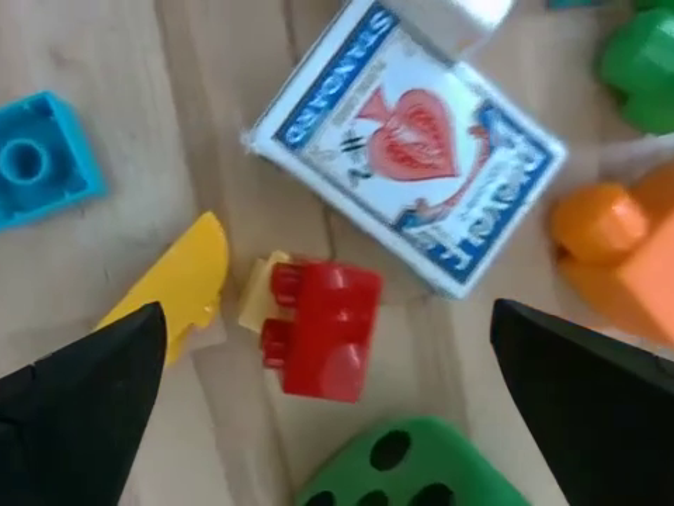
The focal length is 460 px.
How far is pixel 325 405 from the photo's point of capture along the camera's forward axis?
0.644ft

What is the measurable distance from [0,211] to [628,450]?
0.562 feet

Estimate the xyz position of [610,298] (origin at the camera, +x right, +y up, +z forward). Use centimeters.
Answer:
(10.9, -1.8, 19.4)

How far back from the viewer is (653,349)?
225 mm

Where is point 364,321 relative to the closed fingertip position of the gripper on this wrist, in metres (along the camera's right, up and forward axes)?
(0.007, -0.002, 0.026)

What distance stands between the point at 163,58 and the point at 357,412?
0.162 meters

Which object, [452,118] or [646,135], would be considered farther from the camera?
[646,135]

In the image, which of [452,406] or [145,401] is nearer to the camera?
[145,401]

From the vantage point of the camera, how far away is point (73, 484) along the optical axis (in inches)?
2.63

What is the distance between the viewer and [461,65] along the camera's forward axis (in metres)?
0.166

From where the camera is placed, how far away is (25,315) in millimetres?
164

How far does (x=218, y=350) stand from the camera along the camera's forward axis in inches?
7.21

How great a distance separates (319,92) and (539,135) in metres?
0.085

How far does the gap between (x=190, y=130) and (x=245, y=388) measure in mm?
105

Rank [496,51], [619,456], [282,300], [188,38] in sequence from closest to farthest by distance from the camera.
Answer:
[619,456]
[282,300]
[188,38]
[496,51]

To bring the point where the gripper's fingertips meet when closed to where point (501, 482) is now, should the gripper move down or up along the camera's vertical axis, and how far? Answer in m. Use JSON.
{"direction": "down", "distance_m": 0.057}

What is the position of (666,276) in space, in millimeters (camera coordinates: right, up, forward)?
(126, -9, 188)

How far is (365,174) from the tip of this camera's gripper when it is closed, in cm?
7.3

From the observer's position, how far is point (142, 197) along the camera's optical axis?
0.168 m

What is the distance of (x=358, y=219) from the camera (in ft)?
0.555

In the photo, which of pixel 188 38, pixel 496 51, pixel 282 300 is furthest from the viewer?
pixel 496 51

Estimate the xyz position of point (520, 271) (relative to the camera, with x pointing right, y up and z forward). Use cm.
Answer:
(7.9, -0.8, 20.7)

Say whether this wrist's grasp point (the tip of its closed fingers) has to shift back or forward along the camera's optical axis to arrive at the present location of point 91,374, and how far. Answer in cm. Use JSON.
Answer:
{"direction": "back", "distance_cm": 3.9}

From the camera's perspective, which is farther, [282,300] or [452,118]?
[452,118]

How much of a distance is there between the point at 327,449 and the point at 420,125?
138 millimetres

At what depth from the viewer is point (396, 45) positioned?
0.163 metres

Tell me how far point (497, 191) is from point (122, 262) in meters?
0.145
